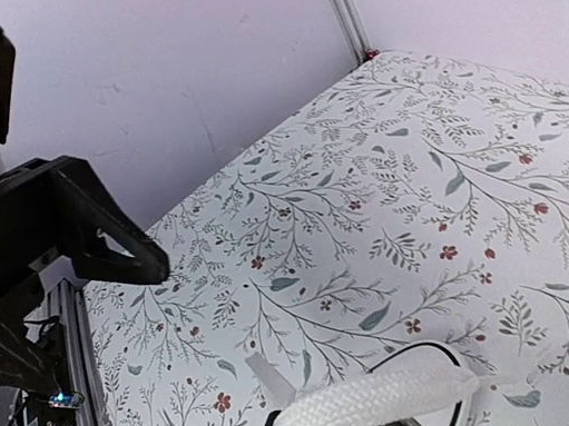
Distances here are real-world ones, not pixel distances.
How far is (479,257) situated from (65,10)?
2.036ft

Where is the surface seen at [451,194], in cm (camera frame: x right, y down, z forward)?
(17.4, -2.1, 36.9)

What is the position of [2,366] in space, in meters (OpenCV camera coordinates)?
(-0.110, 0.058, 0.110)

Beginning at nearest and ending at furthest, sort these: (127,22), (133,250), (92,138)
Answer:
(133,250), (127,22), (92,138)

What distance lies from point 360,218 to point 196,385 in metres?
0.243

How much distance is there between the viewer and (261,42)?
2.076 feet

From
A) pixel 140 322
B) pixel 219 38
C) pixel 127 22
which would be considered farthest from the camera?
pixel 219 38

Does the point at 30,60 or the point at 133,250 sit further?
the point at 30,60

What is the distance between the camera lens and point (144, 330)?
42.6 cm

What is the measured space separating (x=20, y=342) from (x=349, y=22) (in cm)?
75.2

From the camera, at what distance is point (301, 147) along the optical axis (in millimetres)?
555

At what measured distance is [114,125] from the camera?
56.4 cm

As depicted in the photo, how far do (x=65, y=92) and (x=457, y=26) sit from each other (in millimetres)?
616

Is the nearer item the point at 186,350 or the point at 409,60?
the point at 186,350

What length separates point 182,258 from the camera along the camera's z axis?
1.618ft

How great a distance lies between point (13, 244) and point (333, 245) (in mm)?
303

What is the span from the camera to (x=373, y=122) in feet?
1.706

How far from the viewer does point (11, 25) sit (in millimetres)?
410

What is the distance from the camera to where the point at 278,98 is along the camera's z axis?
69.7 cm

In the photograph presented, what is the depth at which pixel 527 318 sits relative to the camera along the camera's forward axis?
0.811 ft

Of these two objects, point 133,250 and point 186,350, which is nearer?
point 133,250

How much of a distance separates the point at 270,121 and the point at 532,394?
2.032 feet

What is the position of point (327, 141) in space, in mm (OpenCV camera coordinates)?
(62, -102, 533)
